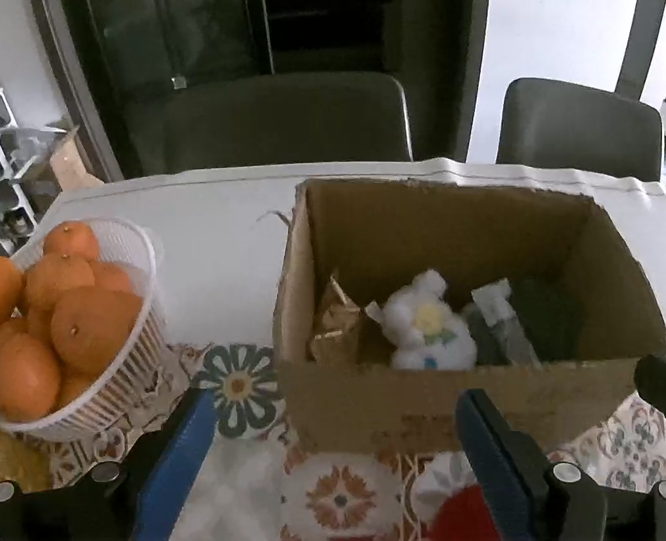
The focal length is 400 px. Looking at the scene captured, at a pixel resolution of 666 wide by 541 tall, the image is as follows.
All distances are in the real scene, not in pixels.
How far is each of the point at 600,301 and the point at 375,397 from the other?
0.198 meters

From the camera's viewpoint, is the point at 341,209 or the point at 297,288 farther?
the point at 341,209

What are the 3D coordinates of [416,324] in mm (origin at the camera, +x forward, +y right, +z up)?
(288, 63, -40)

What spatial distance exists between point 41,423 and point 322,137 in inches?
19.23

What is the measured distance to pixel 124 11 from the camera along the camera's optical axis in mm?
1069

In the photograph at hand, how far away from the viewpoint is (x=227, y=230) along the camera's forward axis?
471 mm

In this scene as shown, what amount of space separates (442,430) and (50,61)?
66.46 inches

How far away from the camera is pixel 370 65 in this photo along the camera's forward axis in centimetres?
140.1

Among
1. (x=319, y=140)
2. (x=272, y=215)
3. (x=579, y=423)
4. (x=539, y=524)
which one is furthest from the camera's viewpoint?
(x=319, y=140)

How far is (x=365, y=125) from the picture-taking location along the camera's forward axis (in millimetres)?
531

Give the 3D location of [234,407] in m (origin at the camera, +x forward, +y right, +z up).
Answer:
(0.322, -0.086, -0.119)

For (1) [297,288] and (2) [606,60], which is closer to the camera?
(1) [297,288]

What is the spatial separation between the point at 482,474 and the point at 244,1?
1441 millimetres

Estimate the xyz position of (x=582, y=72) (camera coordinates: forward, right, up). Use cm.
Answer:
(111.9, 92.6, 75.4)

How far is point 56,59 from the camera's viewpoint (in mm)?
1065

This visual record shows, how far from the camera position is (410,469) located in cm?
27.9

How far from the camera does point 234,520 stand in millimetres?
256

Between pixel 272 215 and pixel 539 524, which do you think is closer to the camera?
pixel 539 524

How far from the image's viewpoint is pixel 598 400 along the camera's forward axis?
0.196 metres

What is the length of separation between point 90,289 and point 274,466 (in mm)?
207

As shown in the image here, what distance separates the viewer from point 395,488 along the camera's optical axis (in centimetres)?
26.9

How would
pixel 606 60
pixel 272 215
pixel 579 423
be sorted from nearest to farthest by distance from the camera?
1. pixel 579 423
2. pixel 272 215
3. pixel 606 60

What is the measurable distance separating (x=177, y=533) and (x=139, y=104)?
160.0 centimetres
